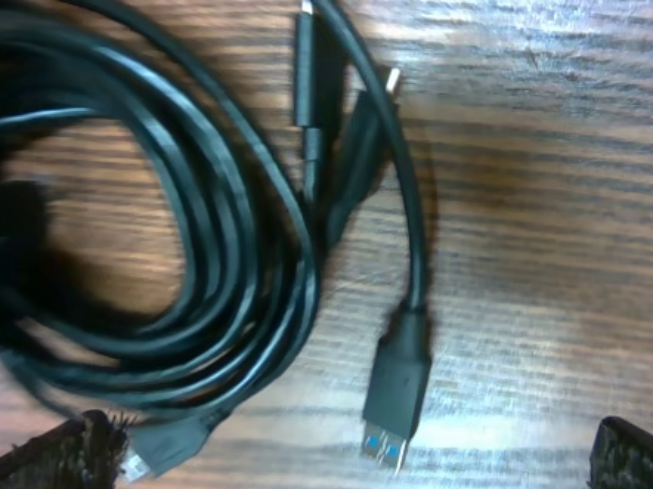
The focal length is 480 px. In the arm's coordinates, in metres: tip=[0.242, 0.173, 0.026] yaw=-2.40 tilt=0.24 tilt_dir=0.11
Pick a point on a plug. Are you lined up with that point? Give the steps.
Plug: pixel (404, 353)
Where the gripper would land: (382, 375)
Gap right in the picture ≈ 0.005 m
Gap up in the picture ≈ 0.007 m
Picture right, in the arm's axes = (cos(yaw), sin(yaw)) = (cos(-2.40), sin(-2.40)) = (-0.737, -0.675)
Picture up, in the arm's axes = (-sin(yaw), cos(yaw)) = (0.675, -0.737)
Move = gap right * picture right + gap up * picture up = 0.005 * (-0.737, -0.675) + 0.007 * (0.675, -0.737) = (0.001, -0.009) m
Goal = tip + move = (0.242, 0.173) + (0.001, -0.009) = (0.243, 0.164) m
Length of the move = sqrt(0.001^2 + (-0.009)^2) = 0.009 m
Lined up (within 0.02 m)? 0.009 < 0.02, so yes
